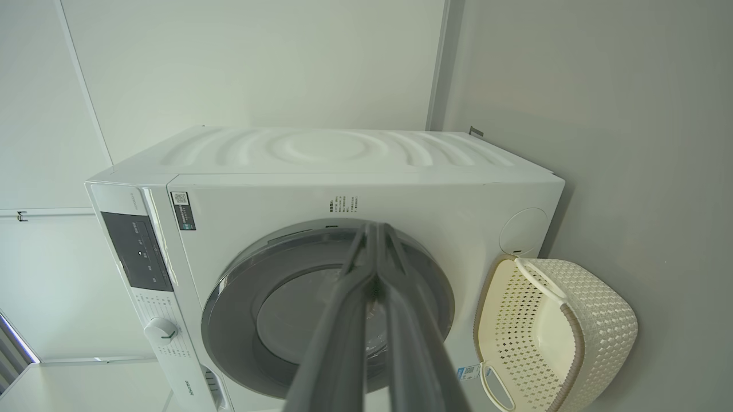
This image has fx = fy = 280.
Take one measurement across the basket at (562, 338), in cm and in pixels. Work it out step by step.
Real span ≈ 26.4 cm
Edges: (474, 330), (631, 345)
Span in pixels = √((631 − 474)² + (345 − 330)²) = 158 px
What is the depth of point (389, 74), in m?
0.886
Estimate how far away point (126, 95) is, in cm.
80.9
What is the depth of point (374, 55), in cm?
85.3
